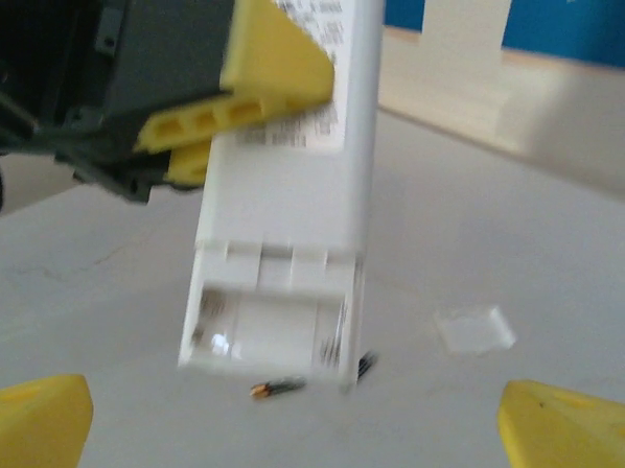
A robot must reject the incorrect claim about distance to the camera. Which does it reject: the remote control at (291,197) is nearer or the batteries at (275,389) is nearer? Format: JSON
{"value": "the batteries is nearer"}
With fake shallow focus locked on the nearest part of the scene, which of the remote control at (291,197) or the batteries at (275,389) would look crisper? Format: JSON
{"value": "the remote control"}
